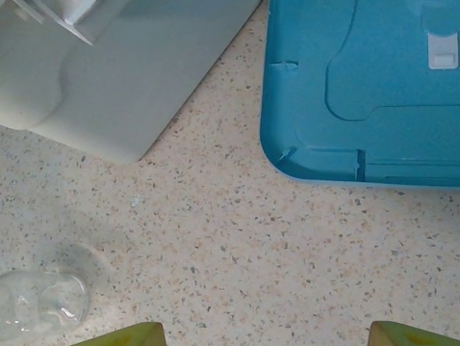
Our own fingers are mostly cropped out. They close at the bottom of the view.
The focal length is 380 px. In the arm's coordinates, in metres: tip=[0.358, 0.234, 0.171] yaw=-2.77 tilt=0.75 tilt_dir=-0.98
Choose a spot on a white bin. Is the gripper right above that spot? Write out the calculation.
White bin: at (87, 56)
Where the gripper would land: (316, 317)
Gap right in the picture ≈ -0.100 m
Gap up in the picture ≈ 0.130 m
Picture right, in the arm's axes = (cos(yaw), sin(yaw)) = (cos(-2.77), sin(-2.77)) = (-0.932, -0.363)
Picture up, in the arm's axes = (-sin(yaw), cos(yaw)) = (0.363, -0.932)
Move = gap right · picture right + gap up · picture up = -0.100 · (-0.932, -0.363) + 0.130 · (0.363, -0.932) = (0.140, -0.085) m
Target = tip + move = (0.358, 0.234) + (0.140, -0.085) = (0.498, 0.149) m
Distance to move = √(0.140² + (-0.085)²) = 0.164 m
Lined up (within 0.02 m)? 0.164 ≥ 0.02, so no
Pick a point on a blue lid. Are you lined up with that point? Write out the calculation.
Blue lid: at (414, 75)
Where the gripper would land: (316, 317)
Gap right in the picture ≈ 0.076 m
Gap up in the picture ≈ 0.157 m
Picture right, in the arm's axes = (cos(yaw), sin(yaw)) = (cos(-2.77), sin(-2.77)) = (-0.932, -0.363)
Picture up, in the arm's axes = (-sin(yaw), cos(yaw)) = (0.363, -0.932)
Move = gap right · picture right + gap up · picture up = 0.076 · (-0.932, -0.363) + 0.157 · (0.363, -0.932) = (-0.014, -0.174) m
Target = tip + move = (0.358, 0.234) + (-0.014, -0.174) = (0.344, 0.060) m
Distance to move = √((-0.014)² + (-0.174)²) = 0.175 m
Lined up (within 0.02 m)? 0.175 ≥ 0.02, so no
